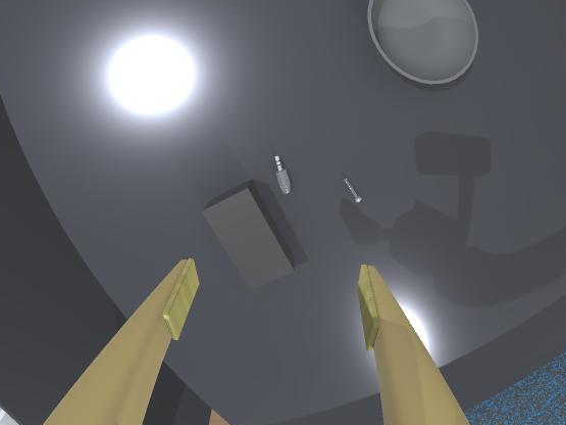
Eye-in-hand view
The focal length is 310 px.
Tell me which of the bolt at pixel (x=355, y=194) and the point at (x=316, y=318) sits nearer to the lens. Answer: The bolt at pixel (x=355, y=194)
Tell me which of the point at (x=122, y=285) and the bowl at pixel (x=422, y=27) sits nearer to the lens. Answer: The bowl at pixel (x=422, y=27)
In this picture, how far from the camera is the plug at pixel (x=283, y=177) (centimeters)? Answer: 27.5 centimeters
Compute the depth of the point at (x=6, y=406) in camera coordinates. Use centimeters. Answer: 26.7 centimeters
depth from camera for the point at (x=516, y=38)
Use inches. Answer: 8.9 inches
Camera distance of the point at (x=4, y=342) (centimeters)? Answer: 32.3 centimeters
